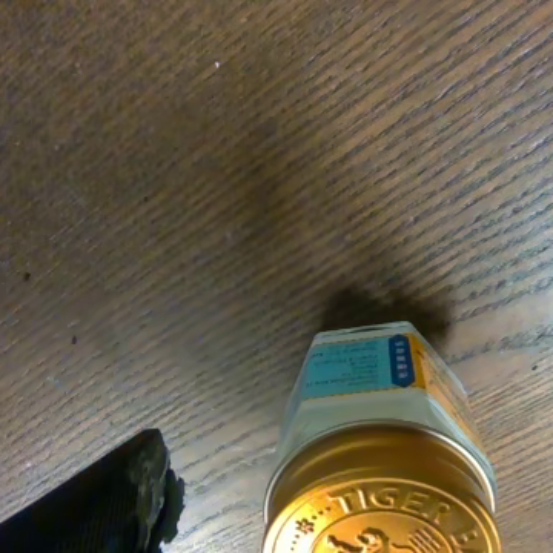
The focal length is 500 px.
how far sideways is the small gold-capped jar from the tool tip Right: 0.6 cm.
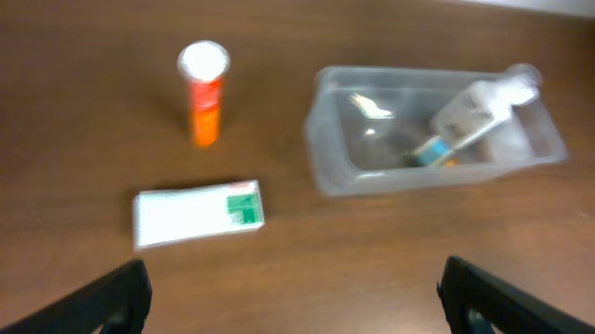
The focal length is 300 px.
how far sideways is the container at (363, 147) from the tool tip Right: 9.1 cm.
